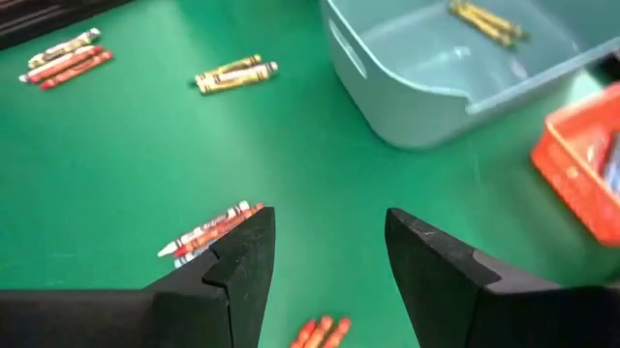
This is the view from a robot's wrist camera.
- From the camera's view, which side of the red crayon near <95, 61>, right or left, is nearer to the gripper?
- right
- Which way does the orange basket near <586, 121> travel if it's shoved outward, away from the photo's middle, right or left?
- right
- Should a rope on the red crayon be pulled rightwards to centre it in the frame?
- yes
